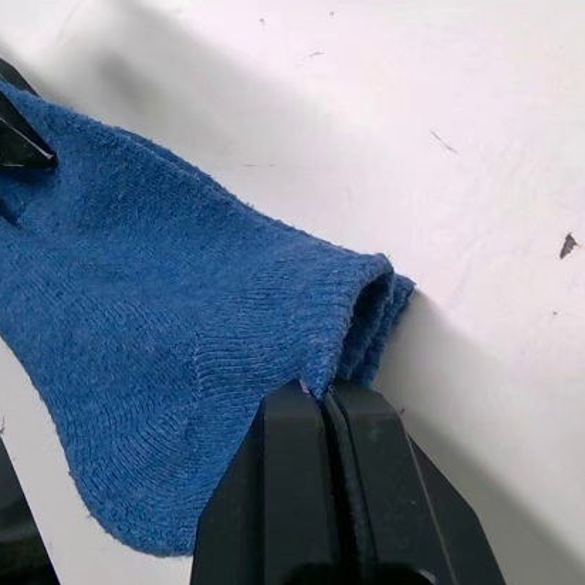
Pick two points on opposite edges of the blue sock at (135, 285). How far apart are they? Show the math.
Real span ≈ 8.0 cm
Edges: (61, 438), (193, 168)
Apparent span = √((193 - 61)² + (438 - 168)²) = 301 px
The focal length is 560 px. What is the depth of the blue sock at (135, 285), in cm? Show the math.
Distance = focal length × real span / apparent span = 560 × 8.0 / 301 = 14.9 cm
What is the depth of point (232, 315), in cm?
12.0
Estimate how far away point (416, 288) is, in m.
0.141
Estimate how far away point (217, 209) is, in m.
0.152
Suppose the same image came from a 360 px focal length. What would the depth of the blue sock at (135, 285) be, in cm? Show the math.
Distance = focal length × real span / apparent span = 360 × 8.0 / 301 = 9.6 cm
